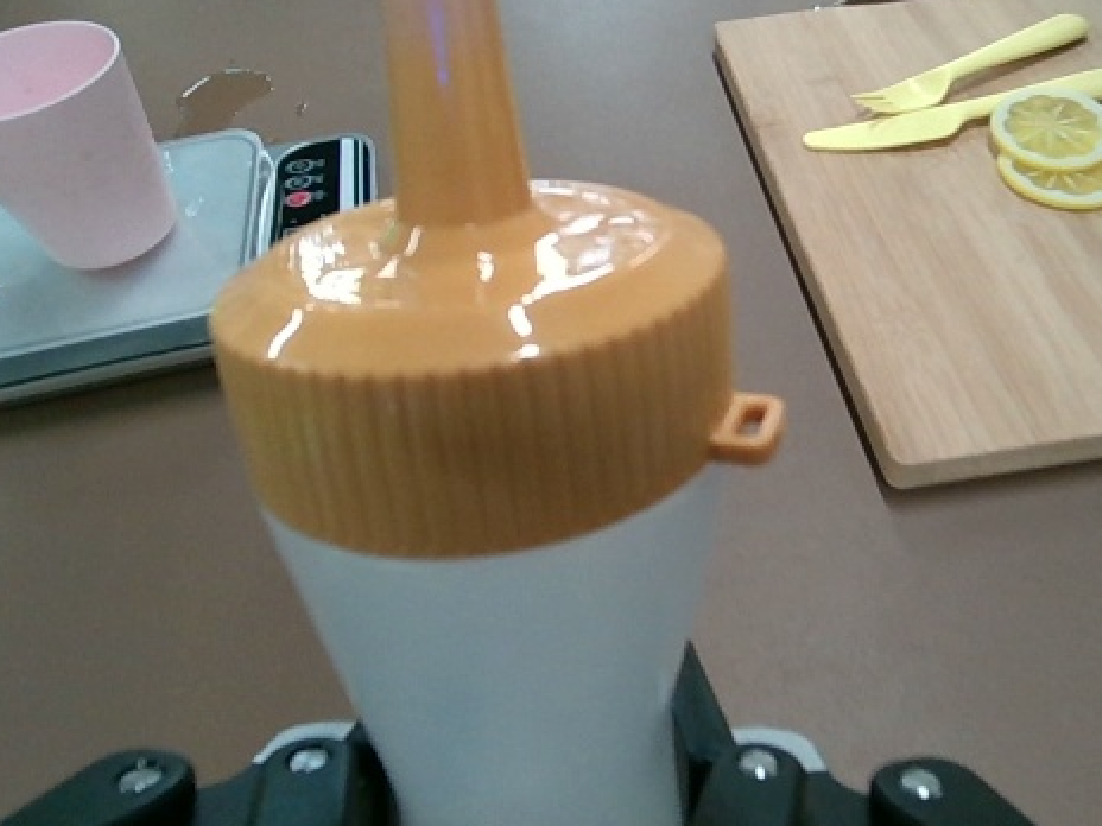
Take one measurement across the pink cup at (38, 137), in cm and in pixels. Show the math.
Real span: about 10.0 cm
Endpoints: (0, 35), (86, 266)
Span in pixels = sqrt((86 - 0)^2 + (266 - 35)^2) = 246 px
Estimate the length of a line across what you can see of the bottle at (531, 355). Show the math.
Real span: about 4.7 cm
Endpoints: (245, 456), (724, 287)
Span in pixels = sqrt((724 - 245)^2 + (456 - 287)^2) = 508 px
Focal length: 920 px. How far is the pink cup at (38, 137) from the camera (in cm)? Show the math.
Depth = focal length * real span / span in pixels = 920 * 10.0 / 246 = 37.4 cm
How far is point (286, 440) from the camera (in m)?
0.080
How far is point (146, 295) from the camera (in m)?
0.389
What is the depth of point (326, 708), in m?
0.300
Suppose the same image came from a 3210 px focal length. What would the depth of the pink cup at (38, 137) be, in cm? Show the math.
Depth = focal length * real span / span in pixels = 3210 * 10.0 / 246 = 130.5 cm
